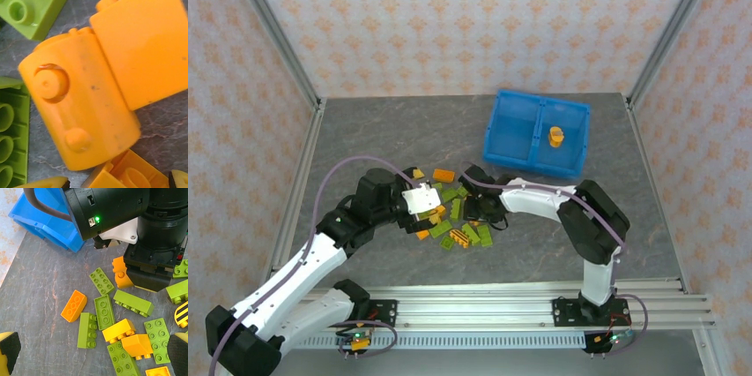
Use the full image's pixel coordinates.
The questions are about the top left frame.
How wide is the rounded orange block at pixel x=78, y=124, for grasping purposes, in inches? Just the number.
1.2

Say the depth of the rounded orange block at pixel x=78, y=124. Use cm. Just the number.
6.7

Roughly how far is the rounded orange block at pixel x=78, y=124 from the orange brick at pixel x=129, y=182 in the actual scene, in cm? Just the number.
3.2

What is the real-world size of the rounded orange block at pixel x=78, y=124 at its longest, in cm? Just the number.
4.7

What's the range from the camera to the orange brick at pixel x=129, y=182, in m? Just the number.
0.078

